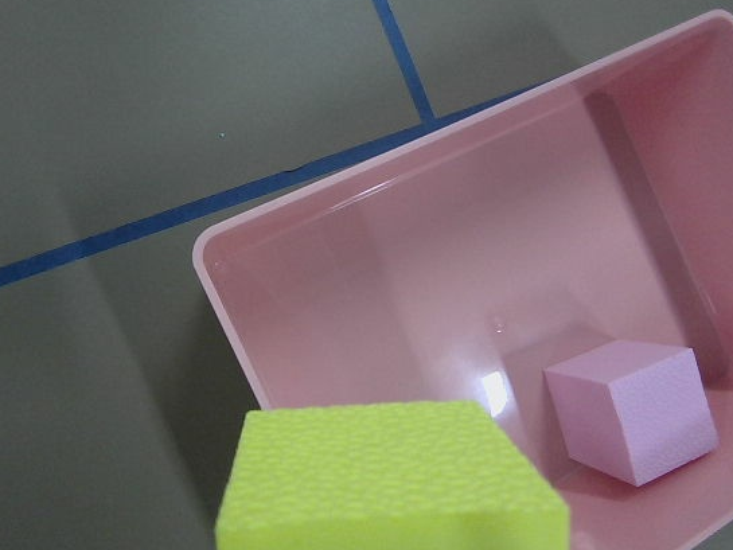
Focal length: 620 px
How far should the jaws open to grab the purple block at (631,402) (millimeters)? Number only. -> 86
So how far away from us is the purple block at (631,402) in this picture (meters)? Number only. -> 0.348
